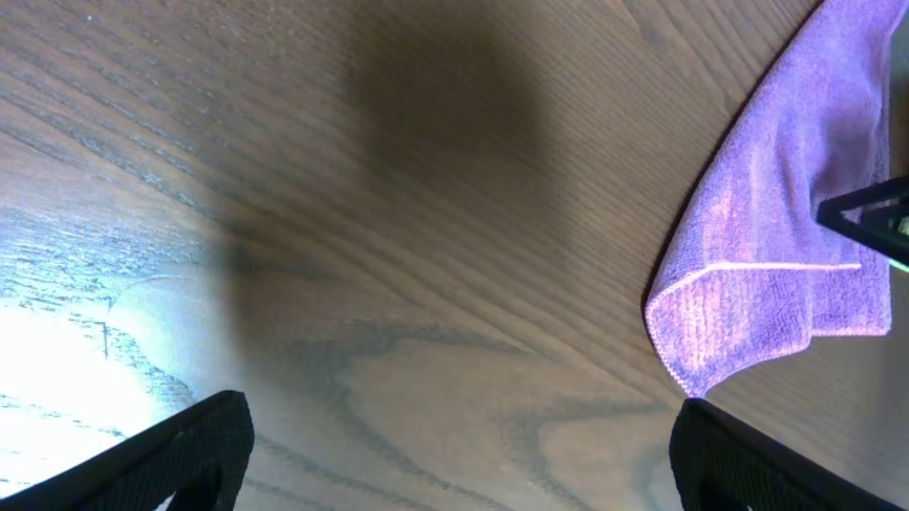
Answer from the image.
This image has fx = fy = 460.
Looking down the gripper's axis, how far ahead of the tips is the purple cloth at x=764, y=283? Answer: 194mm
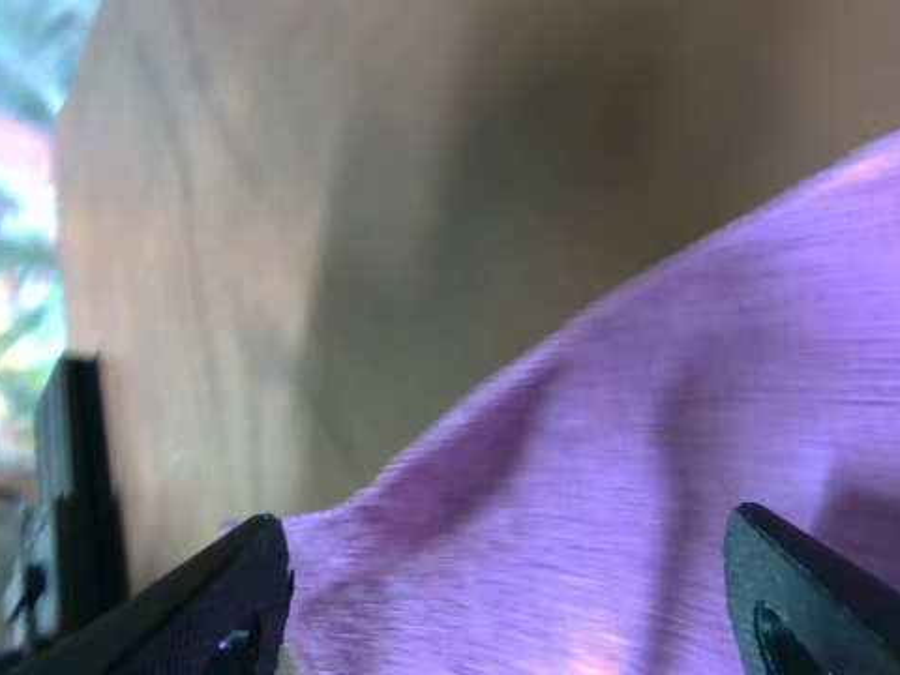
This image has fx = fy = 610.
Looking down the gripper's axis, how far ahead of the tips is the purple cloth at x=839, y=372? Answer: 22mm
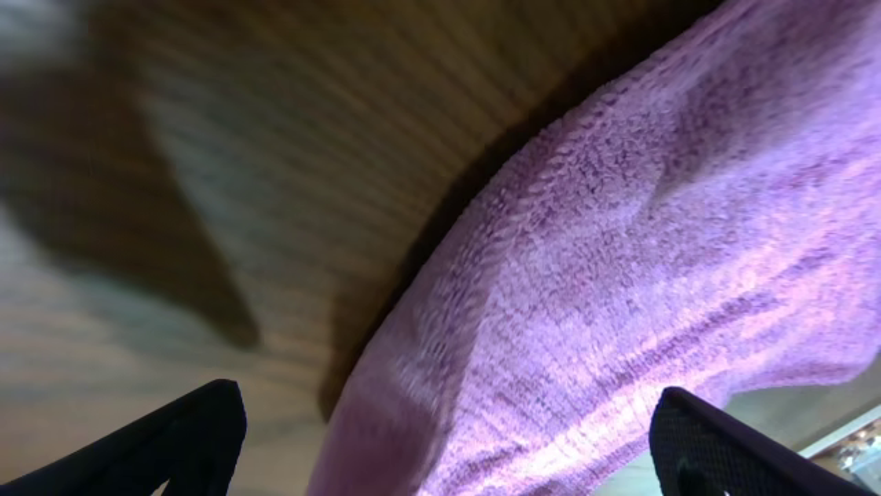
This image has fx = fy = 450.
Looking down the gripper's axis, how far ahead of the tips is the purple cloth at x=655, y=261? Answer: 54mm
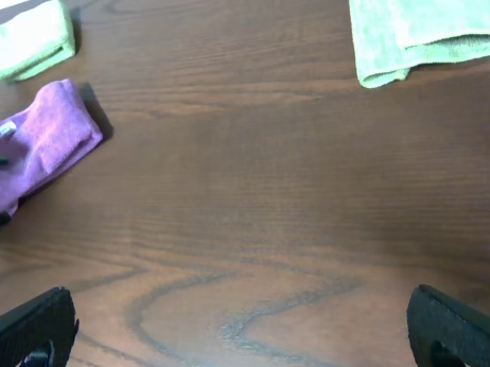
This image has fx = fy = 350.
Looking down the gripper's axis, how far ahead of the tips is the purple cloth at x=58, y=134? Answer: 330mm
